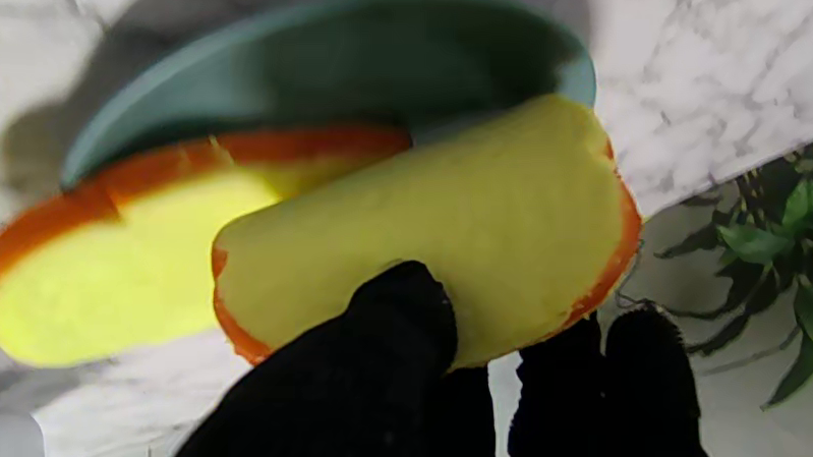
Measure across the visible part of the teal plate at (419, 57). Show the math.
True span: about 12.1 cm
Edge pixels: (103, 106), (578, 40)
Apparent span = sqrt((578 - 103)^2 + (106 - 40)^2) = 480 px
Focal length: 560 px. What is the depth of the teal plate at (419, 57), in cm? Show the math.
Distance from the camera = focal length * true span / apparent span = 560 * 12.1 / 480 = 14.1 cm
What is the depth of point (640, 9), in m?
0.191
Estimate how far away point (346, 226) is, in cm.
12.6
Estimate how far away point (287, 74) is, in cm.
14.2
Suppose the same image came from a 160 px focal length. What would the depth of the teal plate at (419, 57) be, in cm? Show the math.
Distance from the camera = focal length * true span / apparent span = 160 * 12.1 / 480 = 4.0 cm
